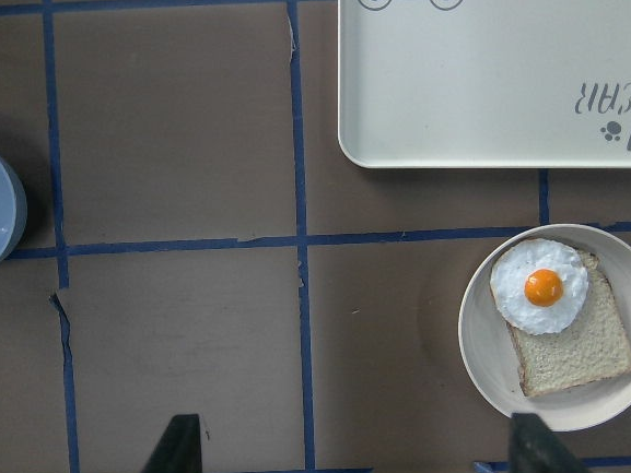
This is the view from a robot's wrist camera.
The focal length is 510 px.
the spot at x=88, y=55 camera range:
19.5 in.
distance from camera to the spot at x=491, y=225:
19.7 in.
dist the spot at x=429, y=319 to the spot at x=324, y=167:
7.2 in.
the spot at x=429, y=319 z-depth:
19.8 in.
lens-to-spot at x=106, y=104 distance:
19.6 in.
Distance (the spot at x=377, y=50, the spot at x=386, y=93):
1.6 in.
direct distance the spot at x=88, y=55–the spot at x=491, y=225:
16.9 in.
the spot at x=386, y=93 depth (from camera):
19.5 in.
